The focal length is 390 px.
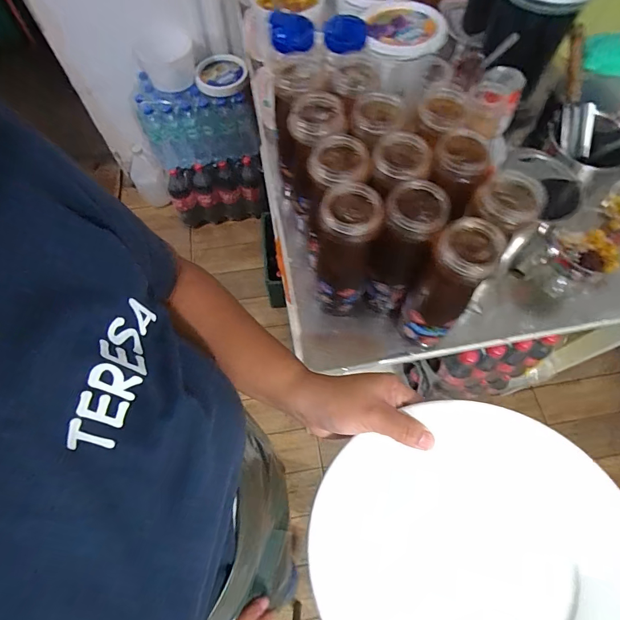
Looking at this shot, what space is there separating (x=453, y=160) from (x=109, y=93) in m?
1.294

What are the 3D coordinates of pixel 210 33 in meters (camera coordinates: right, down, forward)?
(-0.331, -0.918, 1.291)

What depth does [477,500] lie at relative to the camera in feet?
1.087

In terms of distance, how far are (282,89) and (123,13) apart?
1.001 metres

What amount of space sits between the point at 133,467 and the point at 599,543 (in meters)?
0.334

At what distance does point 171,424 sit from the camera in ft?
0.765

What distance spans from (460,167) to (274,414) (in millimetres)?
1097

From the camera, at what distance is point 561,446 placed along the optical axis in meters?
0.300

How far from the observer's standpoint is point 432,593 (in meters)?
0.331

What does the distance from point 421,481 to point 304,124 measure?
45.9 centimetres

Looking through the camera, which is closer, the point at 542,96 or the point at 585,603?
the point at 585,603

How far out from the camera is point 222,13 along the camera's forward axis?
1.226 metres

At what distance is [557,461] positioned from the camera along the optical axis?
303 millimetres

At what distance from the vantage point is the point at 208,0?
3.951ft

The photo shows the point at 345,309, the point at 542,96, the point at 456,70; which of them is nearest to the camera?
the point at 345,309

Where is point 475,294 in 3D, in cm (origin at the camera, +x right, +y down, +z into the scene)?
(28.3, -2.6, 66.4)

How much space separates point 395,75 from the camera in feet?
2.671

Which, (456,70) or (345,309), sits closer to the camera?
(345,309)

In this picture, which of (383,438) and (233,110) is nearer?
(383,438)

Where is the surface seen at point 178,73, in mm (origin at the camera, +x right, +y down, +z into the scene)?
(-432, -776, 1272)

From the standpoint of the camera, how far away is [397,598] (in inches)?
13.19

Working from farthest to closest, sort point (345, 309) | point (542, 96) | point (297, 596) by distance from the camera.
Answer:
point (297, 596)
point (542, 96)
point (345, 309)

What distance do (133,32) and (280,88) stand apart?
3.198ft
